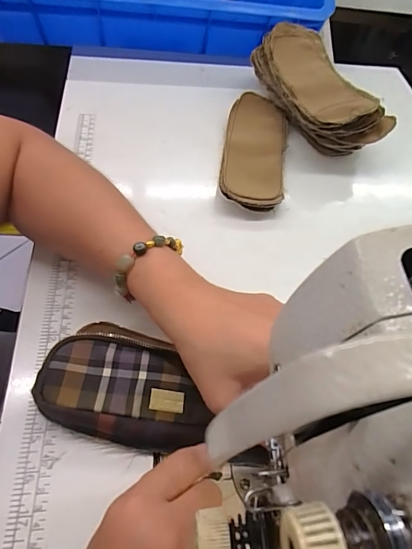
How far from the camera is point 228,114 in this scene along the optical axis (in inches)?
18.92

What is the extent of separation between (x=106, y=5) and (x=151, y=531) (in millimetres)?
599

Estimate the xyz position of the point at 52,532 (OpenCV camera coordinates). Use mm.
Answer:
(-99, 166, 238)

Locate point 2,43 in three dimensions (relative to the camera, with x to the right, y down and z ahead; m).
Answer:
(-0.304, -0.346, 0.555)

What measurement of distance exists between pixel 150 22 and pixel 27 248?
48.1cm

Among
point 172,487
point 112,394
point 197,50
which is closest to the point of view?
point 172,487

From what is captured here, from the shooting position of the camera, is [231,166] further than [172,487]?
Yes

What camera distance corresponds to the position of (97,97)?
502 millimetres

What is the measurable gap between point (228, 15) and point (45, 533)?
0.62 meters

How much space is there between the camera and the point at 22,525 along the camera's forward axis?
23.8 cm

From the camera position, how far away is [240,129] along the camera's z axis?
47.4 cm

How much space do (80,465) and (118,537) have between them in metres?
0.10

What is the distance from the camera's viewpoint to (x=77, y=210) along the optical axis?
11.69 inches

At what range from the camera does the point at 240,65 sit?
578 millimetres

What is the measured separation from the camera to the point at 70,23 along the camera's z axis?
52.8cm

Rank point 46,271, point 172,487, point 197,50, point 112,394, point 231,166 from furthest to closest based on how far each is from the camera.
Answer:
point 197,50
point 231,166
point 46,271
point 112,394
point 172,487

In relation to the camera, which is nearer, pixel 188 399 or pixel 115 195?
pixel 188 399

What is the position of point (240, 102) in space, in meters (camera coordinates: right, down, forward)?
(0.045, -0.228, 0.492)

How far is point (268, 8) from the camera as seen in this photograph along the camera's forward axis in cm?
52.9

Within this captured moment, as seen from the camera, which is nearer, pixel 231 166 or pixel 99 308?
pixel 99 308

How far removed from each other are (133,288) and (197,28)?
46.2 cm

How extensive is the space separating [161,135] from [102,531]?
0.43 metres

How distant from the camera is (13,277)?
0.73m
